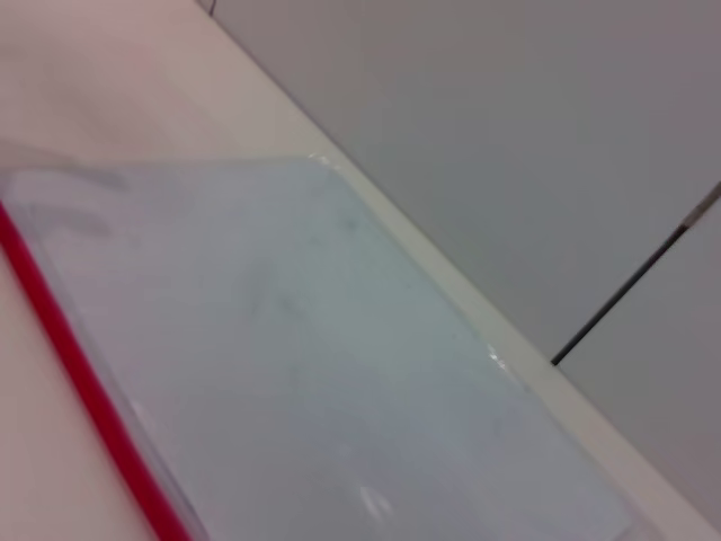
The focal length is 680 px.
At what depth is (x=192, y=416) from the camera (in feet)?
0.974

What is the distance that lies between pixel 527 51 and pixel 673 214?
12.5cm

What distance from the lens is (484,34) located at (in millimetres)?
415

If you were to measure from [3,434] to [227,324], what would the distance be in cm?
11.3

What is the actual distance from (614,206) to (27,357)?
30.5 centimetres

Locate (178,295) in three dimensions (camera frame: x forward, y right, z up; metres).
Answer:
(0.343, -0.095, -0.012)

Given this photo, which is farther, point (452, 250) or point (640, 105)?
point (452, 250)

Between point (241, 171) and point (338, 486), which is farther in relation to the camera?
point (241, 171)

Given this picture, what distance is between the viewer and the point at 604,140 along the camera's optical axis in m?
0.381

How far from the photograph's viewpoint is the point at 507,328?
1.477 ft

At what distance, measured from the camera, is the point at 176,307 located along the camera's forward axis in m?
0.337

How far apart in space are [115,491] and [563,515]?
0.711ft

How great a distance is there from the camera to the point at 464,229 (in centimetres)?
46.3

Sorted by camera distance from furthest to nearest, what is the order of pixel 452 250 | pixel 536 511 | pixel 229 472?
1. pixel 452 250
2. pixel 536 511
3. pixel 229 472

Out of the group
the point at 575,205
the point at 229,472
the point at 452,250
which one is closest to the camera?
the point at 229,472

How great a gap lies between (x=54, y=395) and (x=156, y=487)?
57 millimetres

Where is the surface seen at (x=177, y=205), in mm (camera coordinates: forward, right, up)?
(392, -109, 38)

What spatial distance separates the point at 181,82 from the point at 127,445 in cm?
30.1

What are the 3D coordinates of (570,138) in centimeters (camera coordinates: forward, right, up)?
(39.5, 11.6, 7.7)

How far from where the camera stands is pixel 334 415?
33.0cm

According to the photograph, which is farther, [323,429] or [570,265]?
[570,265]

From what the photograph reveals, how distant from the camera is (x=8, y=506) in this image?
240mm

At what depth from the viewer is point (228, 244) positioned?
387 mm
